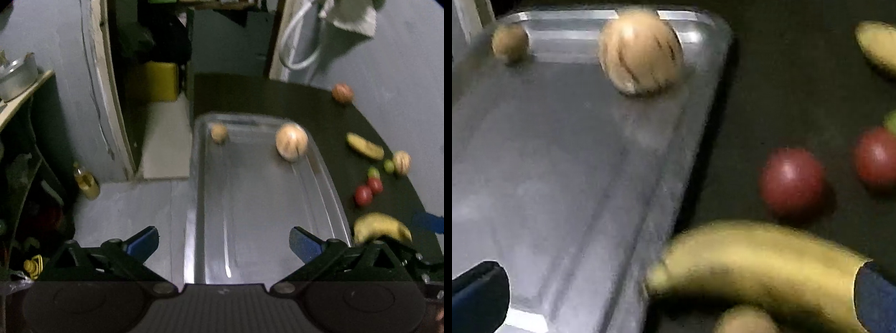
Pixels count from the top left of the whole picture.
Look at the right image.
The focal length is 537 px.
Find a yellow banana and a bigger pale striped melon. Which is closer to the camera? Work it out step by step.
Yellow banana: at (769, 282), depth ≈ 20.3 cm
Bigger pale striped melon: at (641, 61), depth ≈ 33.1 cm
Depths: 20.3 < 33.1
Closer to the camera: yellow banana
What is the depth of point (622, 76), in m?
0.339
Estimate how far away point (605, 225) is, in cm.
27.2
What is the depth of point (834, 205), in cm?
26.8
